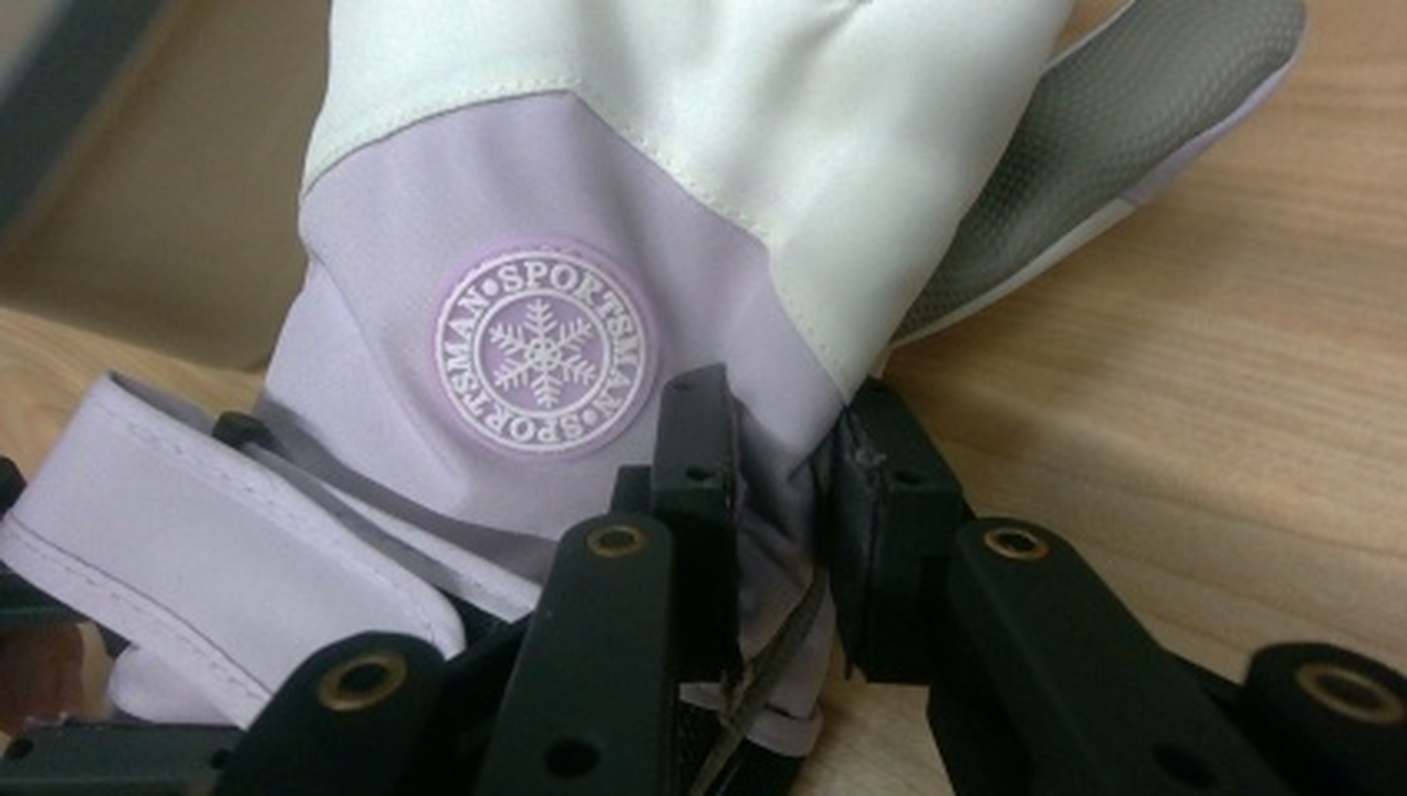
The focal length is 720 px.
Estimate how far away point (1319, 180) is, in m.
0.125
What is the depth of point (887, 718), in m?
0.124
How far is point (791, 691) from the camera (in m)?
0.095
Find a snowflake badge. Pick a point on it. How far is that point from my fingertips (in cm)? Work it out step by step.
Where the fingertips would meet: at (759, 439), depth ≈ 11.2 cm
Snowflake badge: at (545, 349), depth ≈ 8.6 cm
Ahead = object depth − fingertip depth = 8.6 − 11.2 = -2.6 cm
Right of the fingertips ≈ -2.8 cm
Down from the fingertips ≈ -1.2 cm
Straight-line distance = √(ahead² + right² + down²) = √((-2.6)² + (-2.8)² + (-1.2)²) = 4.0 cm
